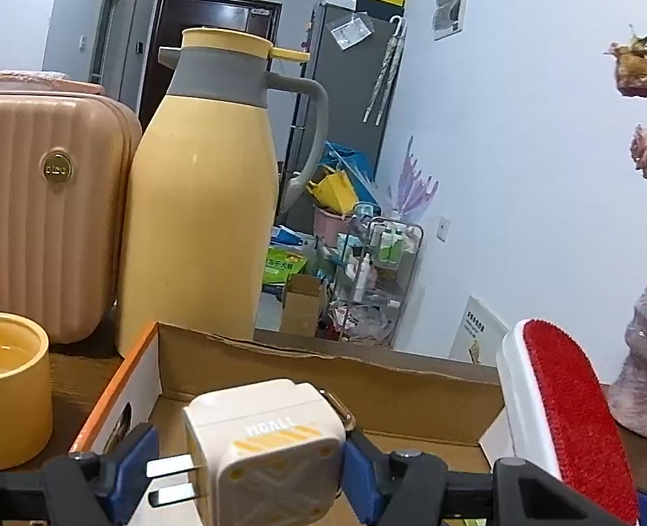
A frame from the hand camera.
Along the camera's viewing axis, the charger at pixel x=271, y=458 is twelve centimetres out.
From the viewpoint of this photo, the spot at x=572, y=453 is fifteen centimetres away.
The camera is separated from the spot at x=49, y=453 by twenty-seven centimetres.
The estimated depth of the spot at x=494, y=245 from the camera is one hundred forty-seven centimetres.
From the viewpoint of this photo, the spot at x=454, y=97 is one hundred ninety-four centimetres away.
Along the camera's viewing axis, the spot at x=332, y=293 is two hundred thirty-two centimetres out.
